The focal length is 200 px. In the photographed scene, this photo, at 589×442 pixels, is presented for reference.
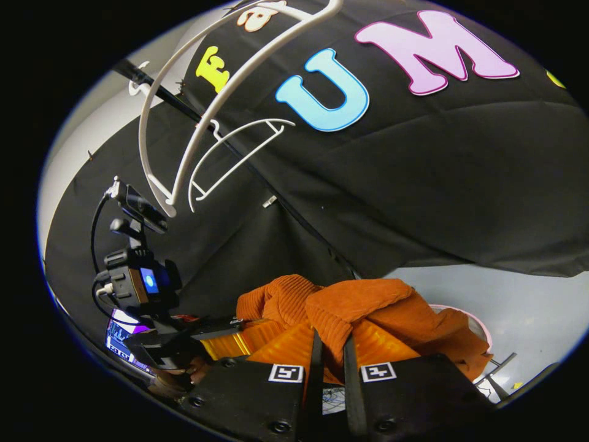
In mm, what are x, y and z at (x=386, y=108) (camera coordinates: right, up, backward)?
(227, 344, -399)

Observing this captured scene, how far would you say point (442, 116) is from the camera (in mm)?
315

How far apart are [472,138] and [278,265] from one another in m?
1.08

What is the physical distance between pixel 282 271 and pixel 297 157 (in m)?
0.70

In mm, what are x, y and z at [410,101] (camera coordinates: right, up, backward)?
(269, 349, -341)

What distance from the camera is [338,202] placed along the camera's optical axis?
2.766ft

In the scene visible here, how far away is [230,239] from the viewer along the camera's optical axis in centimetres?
96.5

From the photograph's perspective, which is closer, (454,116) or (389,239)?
(454,116)

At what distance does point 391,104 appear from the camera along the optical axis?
1.243ft

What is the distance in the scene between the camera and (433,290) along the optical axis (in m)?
0.81

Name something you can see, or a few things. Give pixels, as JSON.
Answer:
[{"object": "white hanger", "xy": [180, 123]}]

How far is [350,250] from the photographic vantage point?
1.04 m

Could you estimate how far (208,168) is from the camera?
883 millimetres

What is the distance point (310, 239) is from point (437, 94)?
3.152ft

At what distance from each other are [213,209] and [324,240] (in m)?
0.60

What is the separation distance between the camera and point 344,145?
582mm

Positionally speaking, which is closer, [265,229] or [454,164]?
[454,164]
